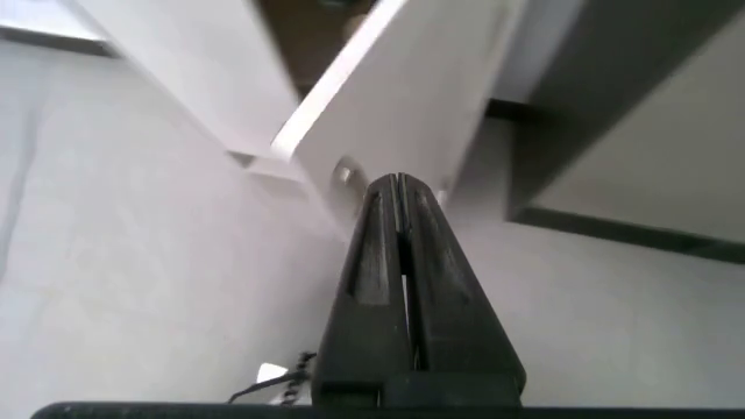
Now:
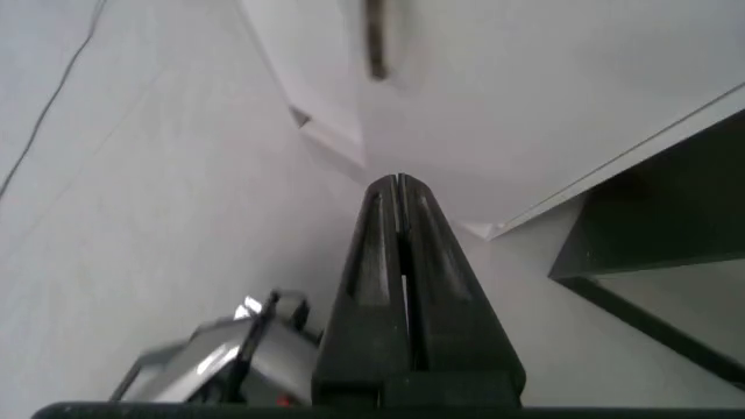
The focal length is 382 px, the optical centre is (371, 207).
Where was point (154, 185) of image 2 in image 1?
[129, 263]
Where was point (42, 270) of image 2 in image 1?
[43, 379]
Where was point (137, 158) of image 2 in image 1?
[107, 244]
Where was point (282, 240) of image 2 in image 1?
[261, 273]
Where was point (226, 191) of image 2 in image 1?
[197, 246]
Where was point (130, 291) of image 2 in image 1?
[135, 368]
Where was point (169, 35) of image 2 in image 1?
[105, 126]
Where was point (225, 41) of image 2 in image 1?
[157, 115]
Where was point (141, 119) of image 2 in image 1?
[100, 207]
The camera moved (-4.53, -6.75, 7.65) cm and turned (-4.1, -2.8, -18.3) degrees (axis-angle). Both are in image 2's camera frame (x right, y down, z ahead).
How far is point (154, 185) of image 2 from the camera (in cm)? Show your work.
Match in image 1: (129, 263)
Lens distortion: small
Corrected for the turn = (129, 263) rotated by (4.1, 2.8, 18.3) degrees = (153, 161)
Parallax in y = 161 - 185 = -24 px
Pixels from centre = 161 - 207 = -46 px
Depth = (focal length * move down - pixels from centre * move ahead) / parallax = (382 * (-6.75) - (-46) * 7.65) / (-24) = (-2578.5 - (-351.9)) / (-24) = -2226.6 / (-24) = 92.8 cm
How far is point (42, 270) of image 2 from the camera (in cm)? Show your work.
Match in image 1: (43, 379)
Lens distortion: small
Corrected for the turn = (43, 379) rotated by (4.1, 2.8, 18.3) degrees = (49, 240)
Parallax in y = 240 - 270 = -30 px
Pixels from centre = 240 - 207 = 33 px
Depth = (focal length * move down - pixels from centre * move ahead) / parallax = (382 * (-6.75) - 33 * 7.65) / (-30) = (-2578.5 - 252.45) / (-30) = -2830.95 / (-30) = 94.4 cm
